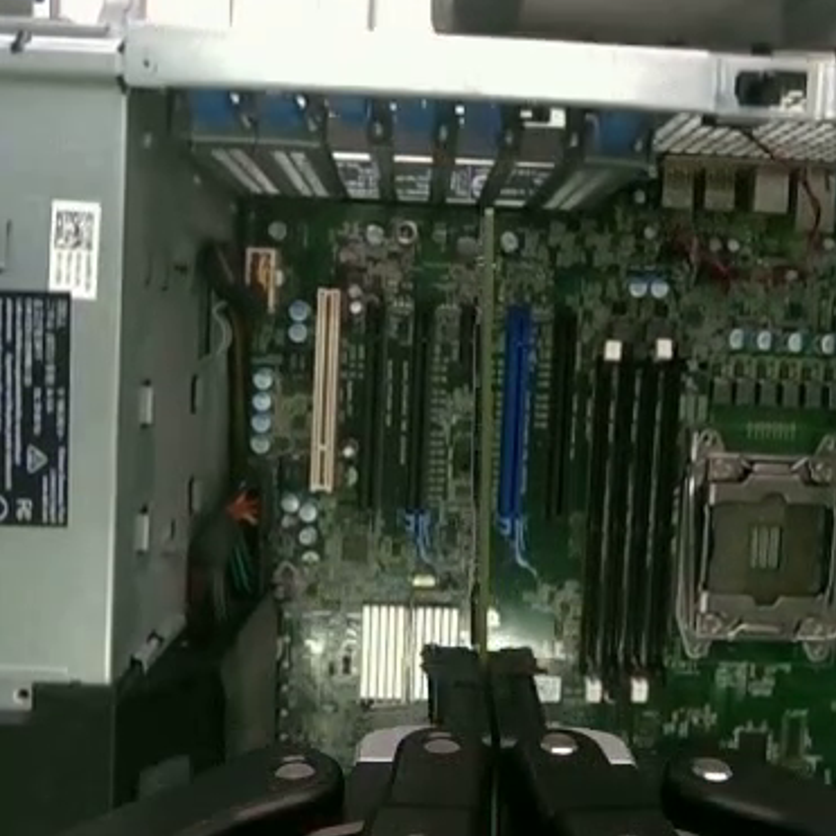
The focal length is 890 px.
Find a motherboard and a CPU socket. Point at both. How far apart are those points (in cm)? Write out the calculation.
Motherboard: pixel (623, 438), depth ≈ 39.0 cm
CPU socket: pixel (765, 557), depth ≈ 39.5 cm
Offset across the image ≈ 8.4 cm
Depth offset = 39.5 − 39.0 = 0.5 cm
Total distance = √(offset across the image² + depth offset²) = √(8.4² + 0.5²) = 8.4 cm
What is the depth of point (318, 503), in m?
0.389
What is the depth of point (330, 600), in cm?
39.1
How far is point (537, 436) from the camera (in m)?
0.391
